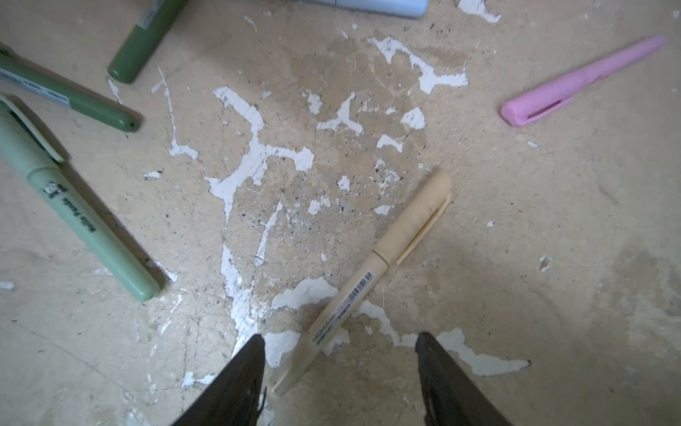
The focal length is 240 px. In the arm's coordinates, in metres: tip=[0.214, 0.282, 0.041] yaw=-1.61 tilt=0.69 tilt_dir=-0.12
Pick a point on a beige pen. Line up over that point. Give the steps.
Beige pen: pixel (368, 276)
Spot straight below the gripper: (334, 333)
Error right in the picture ≈ 0.017 m
Error up in the picture ≈ 0.025 m
Picture right, in the arm's axes = (cos(yaw), sin(yaw)) = (cos(-1.61), sin(-1.61)) = (-0.039, -0.999)
Picture up, in the arm's axes = (-sin(yaw), cos(yaw)) = (0.999, -0.039)
Move = error right * picture right + error up * picture up = 0.017 * (-0.039, -0.999) + 0.025 * (0.999, -0.039) = (0.024, -0.018) m
New position = tip + move = (0.214, 0.282) + (0.024, -0.018) = (0.238, 0.264) m
Distance to move = sqrt(0.024^2 + (-0.018)^2) = 0.030 m
Lined up before the move (within 0.02 m)? 0.030 >= 0.02, so no
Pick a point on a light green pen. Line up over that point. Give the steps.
Light green pen: pixel (79, 221)
Spot straight below the gripper: (334, 333)
Error right in the picture ≈ -0.123 m
Error up in the picture ≈ 0.049 m
Picture right, in the arm's axes = (cos(yaw), sin(yaw)) = (cos(-1.61), sin(-1.61)) = (-0.039, -0.999)
Picture up, in the arm's axes = (-sin(yaw), cos(yaw)) = (0.999, -0.039)
Move = error right * picture right + error up * picture up = -0.123 * (-0.039, -0.999) + 0.049 * (0.999, -0.039) = (0.054, 0.121) m
New position = tip + move = (0.214, 0.282) + (0.054, 0.121) = (0.268, 0.403) m
Distance to move = sqrt(0.054^2 + 0.121^2) = 0.133 m
Lined up before the move (within 0.02 m)? 0.133 >= 0.02, so no
